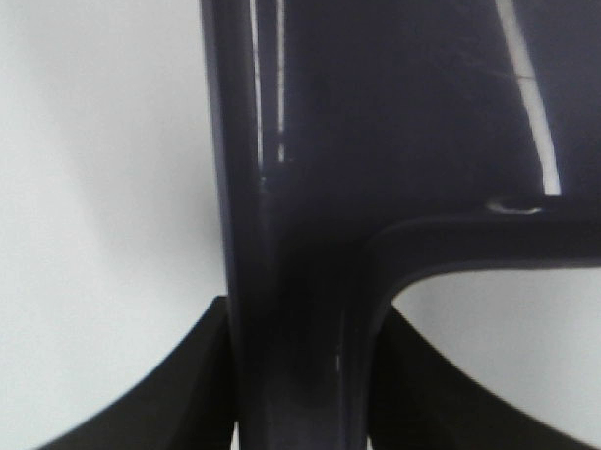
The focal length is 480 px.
(1) Work out how far the spot at (145, 16) is from the camera's viewpoint.
Solution: 5.2 inches.
(2) From where the camera stands, is the spot at (50, 239) or the spot at (84, 69) closer?
Solution: The spot at (84, 69).
(3) Give the depth of the spot at (16, 39) relative to the camera.
Solution: 5.4 inches.
